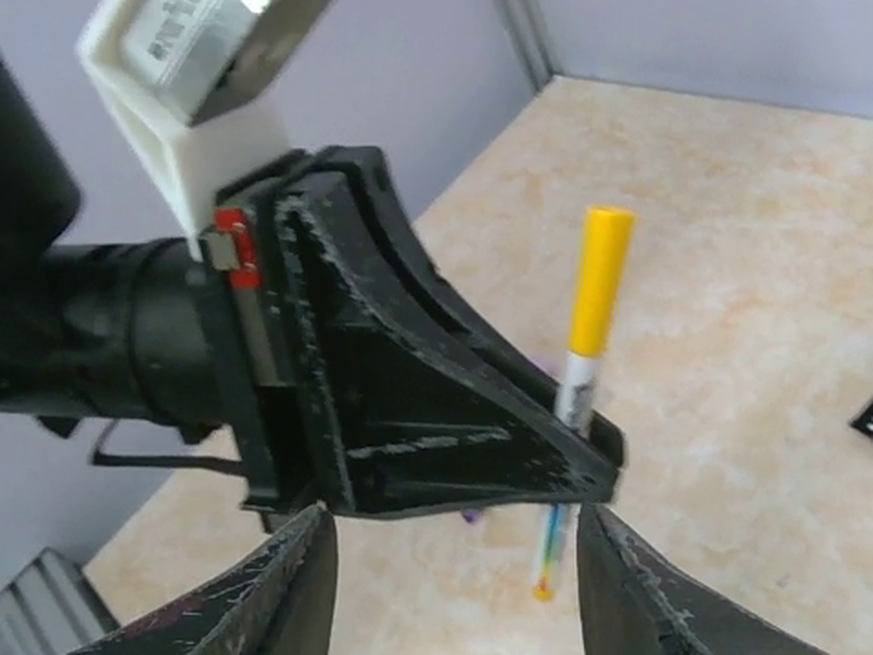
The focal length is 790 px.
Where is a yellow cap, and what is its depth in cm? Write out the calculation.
Pixel: (610, 222)
Endpoints: (590, 355), (611, 208)
Size in pixels = √((611 − 590)² + (355 − 208)²) = 148 px
True size ≈ 4.0 cm
Distance from the camera = focal length × true size / size in pixels = 790 × 4.0 / 148 = 21.4 cm
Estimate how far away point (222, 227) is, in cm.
19.1
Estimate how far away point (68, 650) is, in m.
0.652
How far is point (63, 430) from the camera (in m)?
0.270
